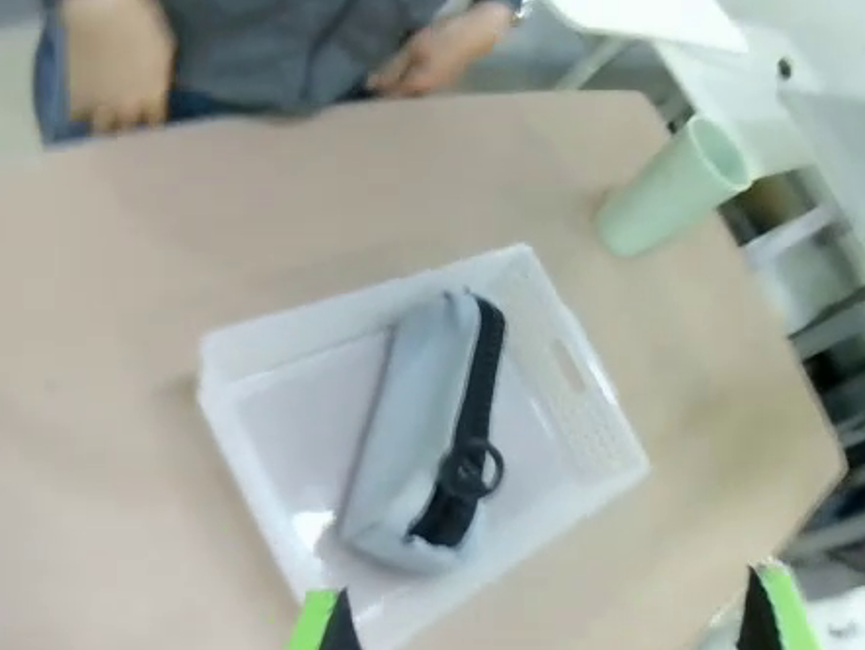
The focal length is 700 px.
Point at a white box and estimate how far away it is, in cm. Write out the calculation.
Location: (290, 380)
Edge pixels: (353, 292), (495, 576)
Apparent size = sqrt((495 - 353)**2 + (576 - 292)**2) = 318 px
Actual size ~ 21.1 cm
Distance = focal length * actual size / apparent size = 700 * 21.1 / 318 = 46.4 cm
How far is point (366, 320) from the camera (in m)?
0.510
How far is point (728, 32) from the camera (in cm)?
133.9
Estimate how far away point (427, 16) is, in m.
0.566
